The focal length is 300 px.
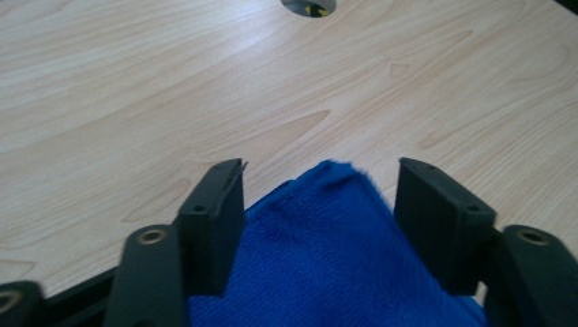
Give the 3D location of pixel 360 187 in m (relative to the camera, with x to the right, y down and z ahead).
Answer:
(0.040, 0.013, 0.169)

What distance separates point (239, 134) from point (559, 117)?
24.2cm

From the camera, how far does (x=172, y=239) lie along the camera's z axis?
2.61 inches

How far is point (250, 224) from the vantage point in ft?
0.487

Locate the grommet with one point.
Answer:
(308,7)

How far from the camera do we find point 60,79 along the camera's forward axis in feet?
0.579

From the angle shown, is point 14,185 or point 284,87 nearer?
point 14,185

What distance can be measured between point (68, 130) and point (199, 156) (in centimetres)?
7.3

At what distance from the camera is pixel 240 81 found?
0.196 metres

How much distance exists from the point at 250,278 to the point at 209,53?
0.150m

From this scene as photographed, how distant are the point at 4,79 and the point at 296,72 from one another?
17.5cm

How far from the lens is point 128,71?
187mm

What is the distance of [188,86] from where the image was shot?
0.188 metres

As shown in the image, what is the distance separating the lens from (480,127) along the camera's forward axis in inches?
8.18

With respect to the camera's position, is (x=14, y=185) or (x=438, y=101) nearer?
(x=14, y=185)

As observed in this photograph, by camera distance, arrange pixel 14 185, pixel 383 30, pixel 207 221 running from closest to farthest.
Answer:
pixel 207 221 < pixel 14 185 < pixel 383 30

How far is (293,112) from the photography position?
190 millimetres

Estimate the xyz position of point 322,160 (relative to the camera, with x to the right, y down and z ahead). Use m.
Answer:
(0.019, -0.002, 0.176)
